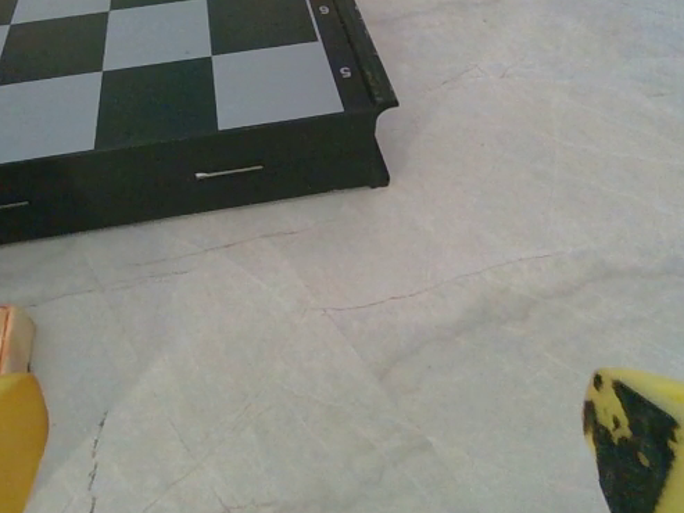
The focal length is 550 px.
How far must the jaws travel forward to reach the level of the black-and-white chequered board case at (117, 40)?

14.5 cm

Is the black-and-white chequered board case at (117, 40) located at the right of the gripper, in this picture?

no

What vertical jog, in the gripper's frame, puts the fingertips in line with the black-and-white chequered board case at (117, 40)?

up 3.3 cm

